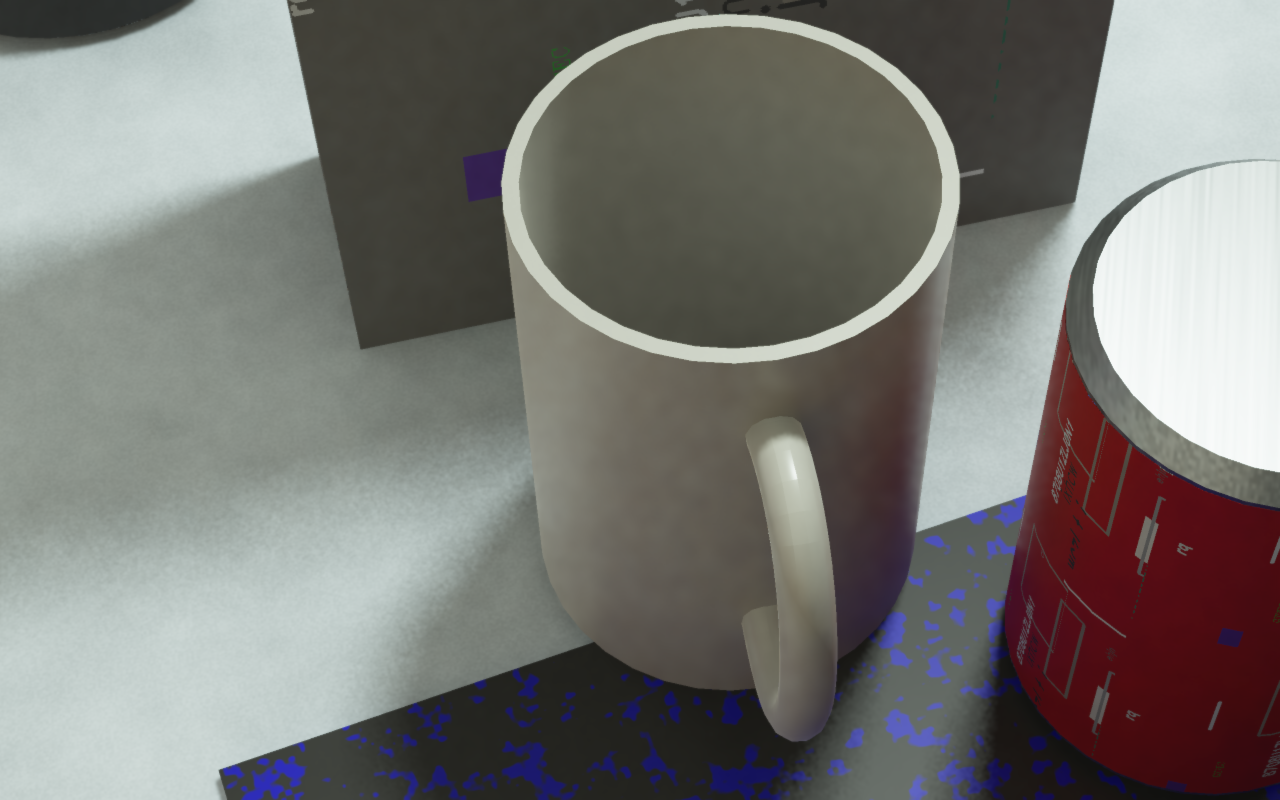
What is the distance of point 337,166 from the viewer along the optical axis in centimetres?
47.8

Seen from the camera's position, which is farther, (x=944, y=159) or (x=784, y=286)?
(x=784, y=286)

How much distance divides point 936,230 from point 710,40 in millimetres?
62

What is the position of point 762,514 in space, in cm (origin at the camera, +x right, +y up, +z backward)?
(2.2, -2.1, -42.0)

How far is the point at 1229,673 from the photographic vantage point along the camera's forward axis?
1.355 feet

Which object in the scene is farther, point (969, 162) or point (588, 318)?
point (969, 162)

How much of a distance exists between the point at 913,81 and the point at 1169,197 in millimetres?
108

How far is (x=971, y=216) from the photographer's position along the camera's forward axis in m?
0.543

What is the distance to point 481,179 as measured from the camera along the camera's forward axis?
19.36 inches

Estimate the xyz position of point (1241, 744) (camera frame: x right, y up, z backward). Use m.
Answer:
(0.112, -0.064, -0.435)

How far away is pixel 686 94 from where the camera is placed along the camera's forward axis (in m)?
0.439

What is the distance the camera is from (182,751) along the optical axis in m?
0.471

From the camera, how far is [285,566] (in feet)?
1.628

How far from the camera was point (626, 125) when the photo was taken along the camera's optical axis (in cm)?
44.0

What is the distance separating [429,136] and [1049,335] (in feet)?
0.490

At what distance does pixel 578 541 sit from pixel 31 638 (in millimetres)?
123

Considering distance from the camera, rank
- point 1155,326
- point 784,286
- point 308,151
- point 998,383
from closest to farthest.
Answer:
point 1155,326, point 784,286, point 998,383, point 308,151
